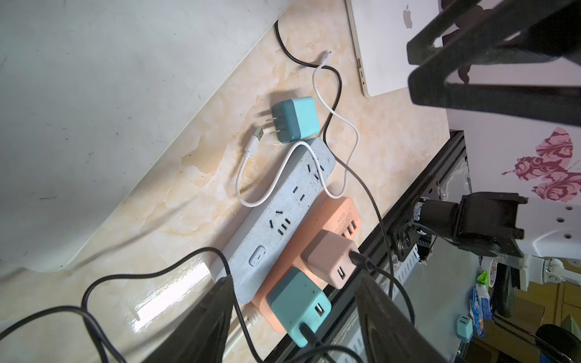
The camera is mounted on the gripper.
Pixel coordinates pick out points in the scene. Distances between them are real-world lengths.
How far is the point at (237, 131) from the point at (235, 48)? about 7.1 cm
How far is the point at (350, 134) from the point at (255, 271)? about 21.9 cm
How far is the point at (202, 15) from the point at (398, 349)? about 23.5 cm
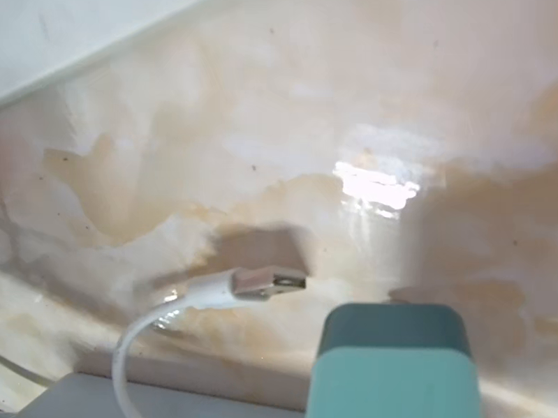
How far is the point at (248, 221) from the point at (129, 148)? about 3.6 cm
How far is the point at (538, 71) from the point at (432, 365)? about 4.9 cm
How far is the point at (237, 75) from the point at (128, 275)? about 8.0 cm
